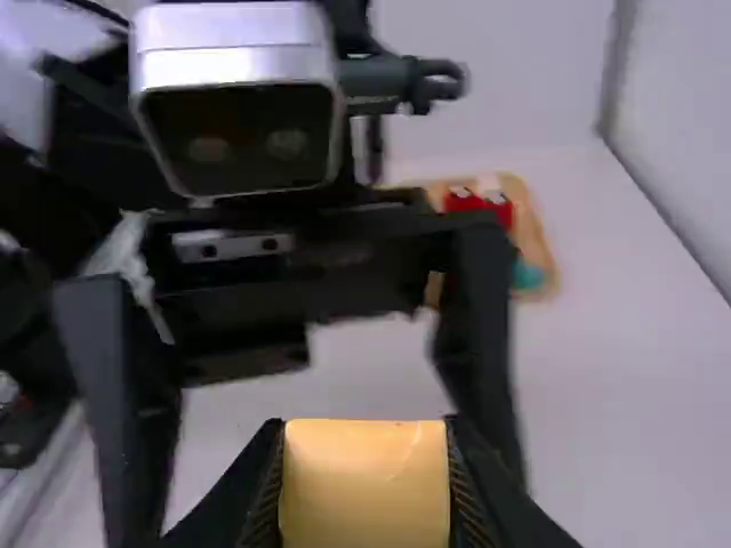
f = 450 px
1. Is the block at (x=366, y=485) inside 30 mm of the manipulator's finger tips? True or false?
true
